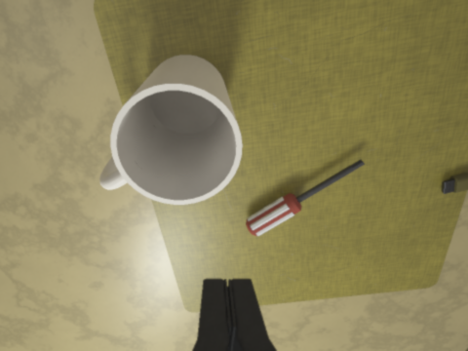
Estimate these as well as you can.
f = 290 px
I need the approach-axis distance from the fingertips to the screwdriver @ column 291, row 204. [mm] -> 149 millimetres
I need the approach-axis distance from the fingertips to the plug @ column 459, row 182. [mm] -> 157 millimetres
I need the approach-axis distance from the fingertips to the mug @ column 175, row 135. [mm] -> 164 millimetres
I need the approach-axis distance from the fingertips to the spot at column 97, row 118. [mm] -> 178 millimetres
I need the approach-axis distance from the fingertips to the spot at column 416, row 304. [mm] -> 155 millimetres
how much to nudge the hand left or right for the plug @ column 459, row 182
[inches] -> 9.2 inches to the right
